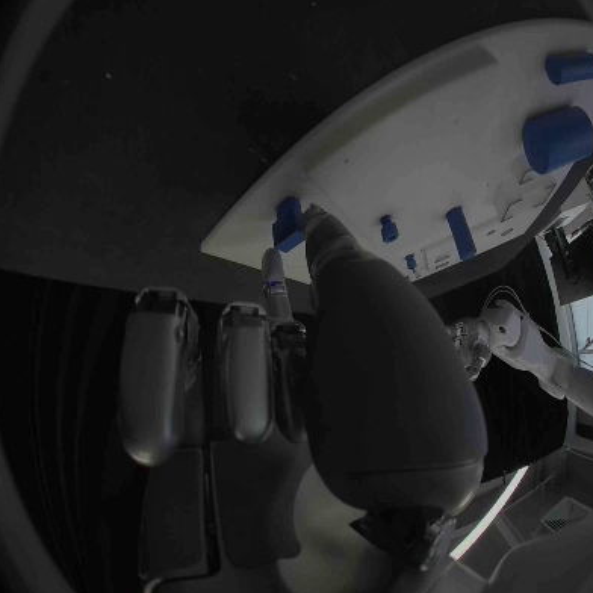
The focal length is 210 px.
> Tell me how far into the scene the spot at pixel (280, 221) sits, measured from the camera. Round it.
13 centimeters
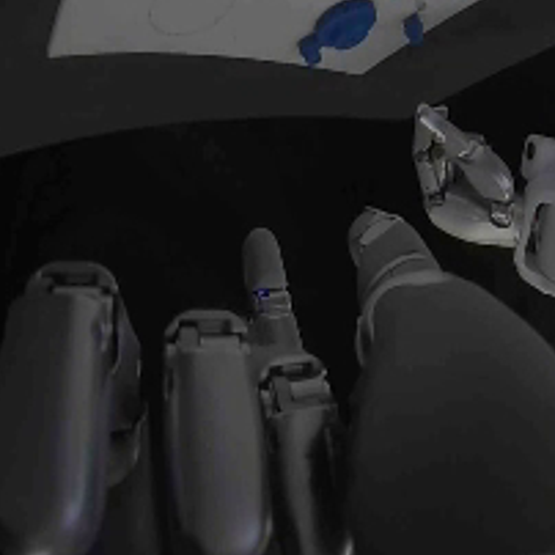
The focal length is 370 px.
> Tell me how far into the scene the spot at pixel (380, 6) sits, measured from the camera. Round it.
32 centimeters
